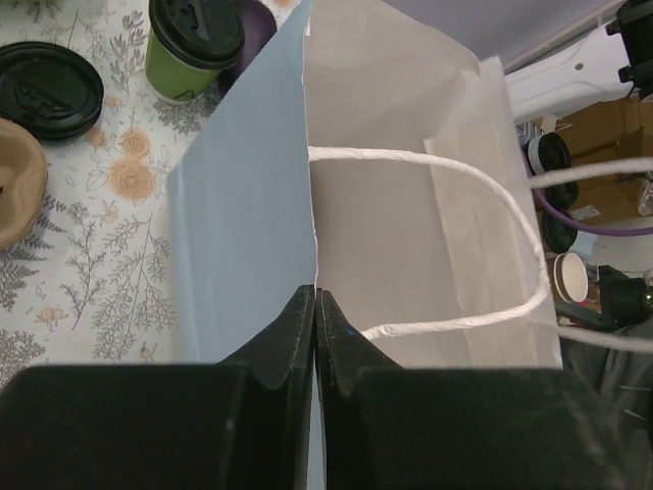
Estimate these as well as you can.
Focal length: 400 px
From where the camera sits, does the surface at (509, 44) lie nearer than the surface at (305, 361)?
No.
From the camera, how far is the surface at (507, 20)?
670 millimeters.
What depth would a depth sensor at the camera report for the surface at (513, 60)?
730 millimeters.
